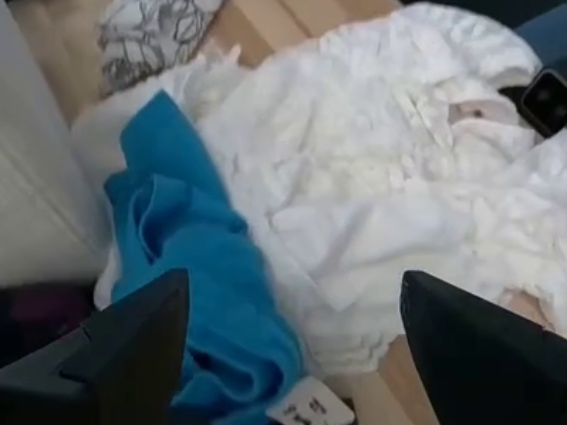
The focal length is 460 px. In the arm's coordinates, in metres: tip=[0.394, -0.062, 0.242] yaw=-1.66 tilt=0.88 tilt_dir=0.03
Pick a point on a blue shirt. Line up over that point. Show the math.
Blue shirt: at (186, 255)
Going straight down, the gripper lands at: (318, 397)
Offset right in the image ≈ -0.068 m
Offset up in the image ≈ 0.068 m
Image right, in the arm's axes = (cos(yaw), sin(yaw)) = (cos(-1.66), sin(-1.66)) = (-0.089, -0.996)
Image up, in the arm's axes = (-sin(yaw), cos(yaw)) = (0.996, -0.089)
Move = offset right * image right + offset up * image up = -0.068 * (-0.089, -0.996) + 0.068 * (0.996, -0.089) = (0.074, 0.062) m
New position = tip + move = (0.394, -0.062) + (0.074, 0.062) = (0.468, 0.000) m
Length of the move = sqrt(0.074^2 + 0.062^2) = 0.097 m
Lined up before the move (within 0.02 m)? 0.097 >= 0.02, so no
